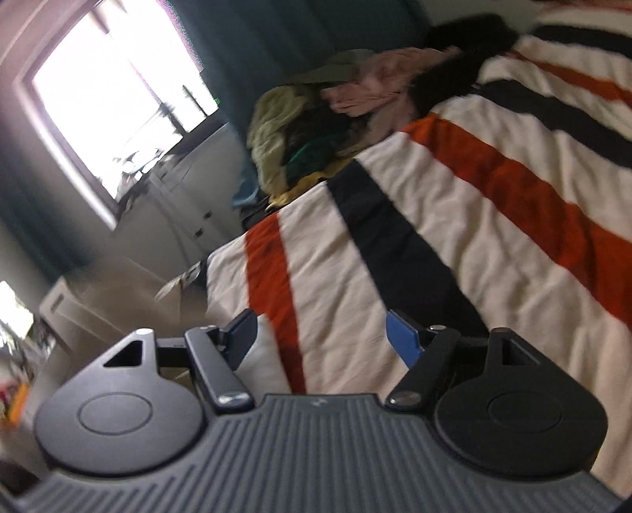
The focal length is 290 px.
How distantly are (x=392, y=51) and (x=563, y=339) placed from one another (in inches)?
57.37

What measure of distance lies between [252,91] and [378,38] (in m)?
0.833

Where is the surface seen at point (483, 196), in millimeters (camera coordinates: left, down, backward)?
(-226, -72, -364)

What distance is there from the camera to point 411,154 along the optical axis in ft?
1.698

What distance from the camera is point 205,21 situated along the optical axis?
116.9 cm

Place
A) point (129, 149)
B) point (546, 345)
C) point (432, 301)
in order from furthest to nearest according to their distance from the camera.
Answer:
point (129, 149) > point (432, 301) > point (546, 345)

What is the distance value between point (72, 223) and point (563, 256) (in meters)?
2.427

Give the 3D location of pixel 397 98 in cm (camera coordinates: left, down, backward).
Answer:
(-31.1, -61.3, -106.7)

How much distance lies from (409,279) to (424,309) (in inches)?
2.08

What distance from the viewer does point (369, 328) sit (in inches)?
12.76

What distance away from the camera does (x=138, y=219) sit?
1.698m

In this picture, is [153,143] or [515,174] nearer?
[515,174]

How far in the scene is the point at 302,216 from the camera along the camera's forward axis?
58.8 cm

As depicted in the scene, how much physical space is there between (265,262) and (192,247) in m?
1.300

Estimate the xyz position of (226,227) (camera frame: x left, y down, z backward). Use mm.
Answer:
(595, -132, -1791)

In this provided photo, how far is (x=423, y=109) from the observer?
100.3cm

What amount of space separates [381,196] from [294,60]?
4.464ft

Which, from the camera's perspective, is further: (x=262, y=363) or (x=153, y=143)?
(x=153, y=143)

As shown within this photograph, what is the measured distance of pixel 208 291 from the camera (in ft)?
2.017

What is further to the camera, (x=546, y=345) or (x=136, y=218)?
(x=136, y=218)

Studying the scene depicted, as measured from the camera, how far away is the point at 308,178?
1232mm

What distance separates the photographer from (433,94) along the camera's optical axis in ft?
3.110

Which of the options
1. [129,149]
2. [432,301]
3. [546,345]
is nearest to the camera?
[546,345]
